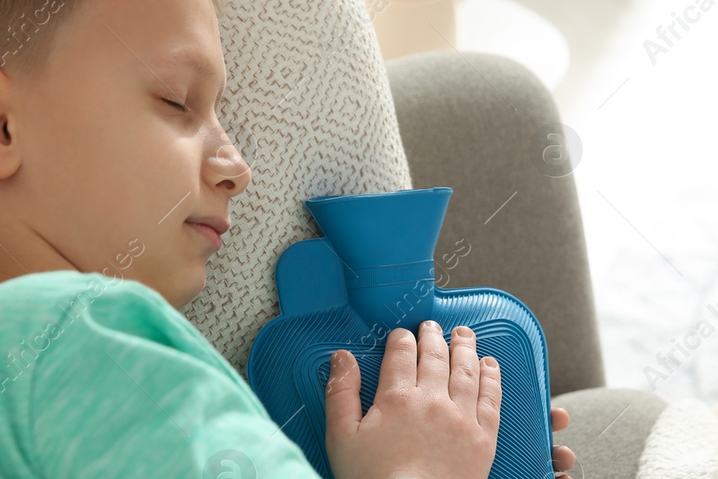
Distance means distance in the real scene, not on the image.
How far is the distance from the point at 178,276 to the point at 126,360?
0.21 m

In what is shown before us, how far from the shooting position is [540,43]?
1.51 m

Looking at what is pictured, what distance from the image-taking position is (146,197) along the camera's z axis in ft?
2.42

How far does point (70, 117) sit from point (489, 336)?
359mm

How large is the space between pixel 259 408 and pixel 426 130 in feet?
1.92

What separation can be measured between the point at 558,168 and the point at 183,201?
0.53 m

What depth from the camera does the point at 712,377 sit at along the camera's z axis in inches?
65.7

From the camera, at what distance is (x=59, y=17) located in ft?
2.42

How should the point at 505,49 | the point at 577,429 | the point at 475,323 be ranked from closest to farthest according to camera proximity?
1. the point at 475,323
2. the point at 577,429
3. the point at 505,49

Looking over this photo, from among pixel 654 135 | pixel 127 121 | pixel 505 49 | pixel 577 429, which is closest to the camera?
pixel 127 121

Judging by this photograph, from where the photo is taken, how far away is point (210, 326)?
86 centimetres

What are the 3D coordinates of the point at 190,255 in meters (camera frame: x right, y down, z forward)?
(-0.12, 0.01, 0.78)

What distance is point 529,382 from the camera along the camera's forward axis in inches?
33.5

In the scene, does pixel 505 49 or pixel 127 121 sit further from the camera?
pixel 505 49

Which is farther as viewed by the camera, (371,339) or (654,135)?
(654,135)

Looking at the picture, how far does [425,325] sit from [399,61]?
18.0 inches

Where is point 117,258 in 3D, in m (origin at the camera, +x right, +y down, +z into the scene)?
(-0.17, 0.01, 0.76)

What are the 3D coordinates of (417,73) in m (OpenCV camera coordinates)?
(0.06, -0.18, 1.18)

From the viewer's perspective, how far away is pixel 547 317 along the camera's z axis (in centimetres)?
117

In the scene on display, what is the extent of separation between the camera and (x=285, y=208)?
0.89m

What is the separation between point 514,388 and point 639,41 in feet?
6.14

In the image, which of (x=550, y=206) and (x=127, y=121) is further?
(x=550, y=206)

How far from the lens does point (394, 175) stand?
37.6 inches
